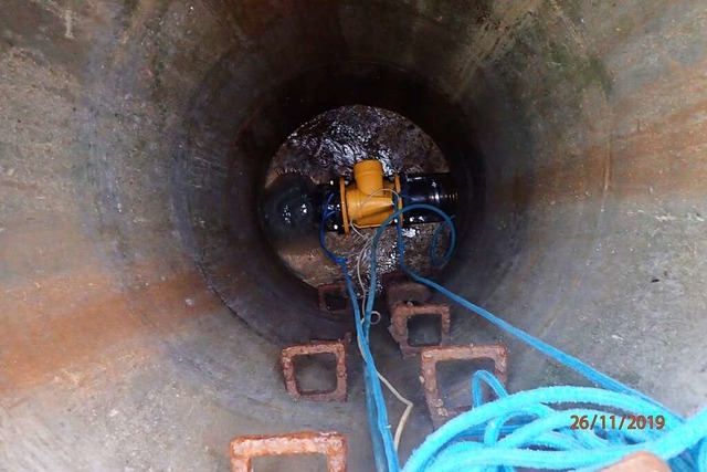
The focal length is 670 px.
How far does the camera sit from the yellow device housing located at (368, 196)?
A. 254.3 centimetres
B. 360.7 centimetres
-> B
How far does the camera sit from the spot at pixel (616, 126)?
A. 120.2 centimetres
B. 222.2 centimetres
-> B
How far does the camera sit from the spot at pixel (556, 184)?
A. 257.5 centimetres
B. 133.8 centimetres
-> A
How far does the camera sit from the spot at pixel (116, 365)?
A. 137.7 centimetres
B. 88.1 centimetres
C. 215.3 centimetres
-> C
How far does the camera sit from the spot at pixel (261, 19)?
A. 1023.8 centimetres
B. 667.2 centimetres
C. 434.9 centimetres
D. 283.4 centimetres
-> D
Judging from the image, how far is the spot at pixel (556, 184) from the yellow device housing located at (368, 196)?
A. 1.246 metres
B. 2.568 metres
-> A
